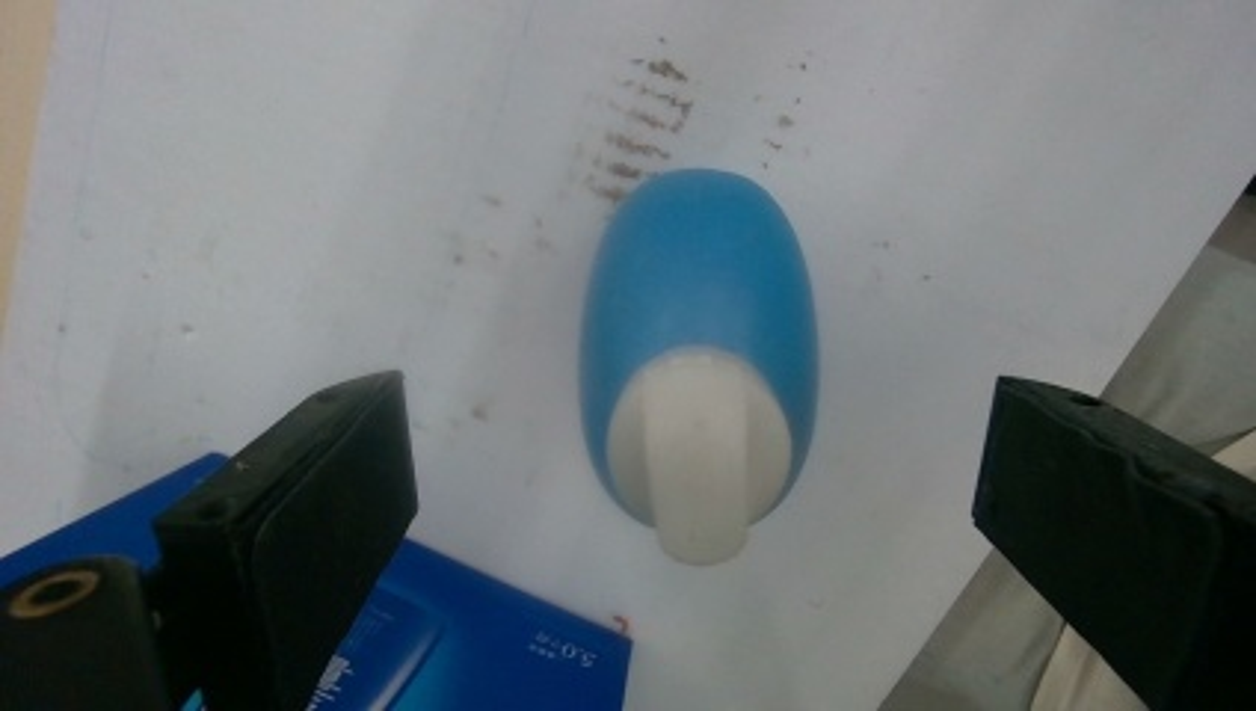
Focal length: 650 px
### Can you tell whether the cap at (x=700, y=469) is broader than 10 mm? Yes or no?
Yes

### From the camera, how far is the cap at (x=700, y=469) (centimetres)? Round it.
11 cm

